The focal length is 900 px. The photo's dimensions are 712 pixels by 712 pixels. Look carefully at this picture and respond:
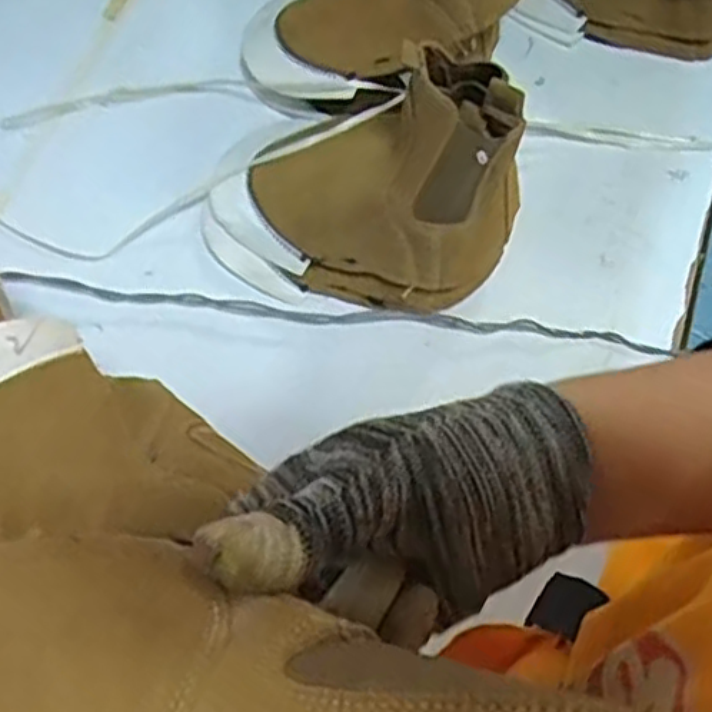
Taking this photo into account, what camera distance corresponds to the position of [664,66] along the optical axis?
2.698ft

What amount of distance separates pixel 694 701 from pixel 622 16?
700 millimetres

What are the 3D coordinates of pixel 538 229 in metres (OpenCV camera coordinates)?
(0.153, -0.106, 0.748)

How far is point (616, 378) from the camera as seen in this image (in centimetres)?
32.2

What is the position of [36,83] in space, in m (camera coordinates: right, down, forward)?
(-0.301, -0.257, 0.858)

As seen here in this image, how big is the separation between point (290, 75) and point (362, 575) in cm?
57.7

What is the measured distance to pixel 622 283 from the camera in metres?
0.73

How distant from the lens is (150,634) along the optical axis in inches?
8.43

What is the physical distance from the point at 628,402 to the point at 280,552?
0.14 metres

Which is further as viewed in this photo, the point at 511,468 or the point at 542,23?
the point at 542,23

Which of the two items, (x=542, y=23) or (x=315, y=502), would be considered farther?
(x=542, y=23)

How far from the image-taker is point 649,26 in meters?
0.81

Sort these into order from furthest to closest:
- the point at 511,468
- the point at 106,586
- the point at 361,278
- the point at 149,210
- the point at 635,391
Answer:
the point at 149,210
the point at 361,278
the point at 635,391
the point at 511,468
the point at 106,586

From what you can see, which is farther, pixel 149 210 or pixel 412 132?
pixel 149 210

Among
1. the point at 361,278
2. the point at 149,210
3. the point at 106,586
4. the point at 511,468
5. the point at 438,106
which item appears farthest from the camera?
the point at 149,210

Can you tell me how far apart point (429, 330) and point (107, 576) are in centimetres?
49.9

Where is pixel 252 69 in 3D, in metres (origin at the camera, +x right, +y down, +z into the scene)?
(-0.093, -0.258, 0.810)

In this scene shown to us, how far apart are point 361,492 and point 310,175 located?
18.93 inches

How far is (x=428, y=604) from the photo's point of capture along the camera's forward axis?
0.960 feet

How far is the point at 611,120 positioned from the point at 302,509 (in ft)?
2.26

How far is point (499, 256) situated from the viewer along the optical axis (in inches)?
27.39

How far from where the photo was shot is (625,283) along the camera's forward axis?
0.73 m

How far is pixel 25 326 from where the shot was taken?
0.51 m
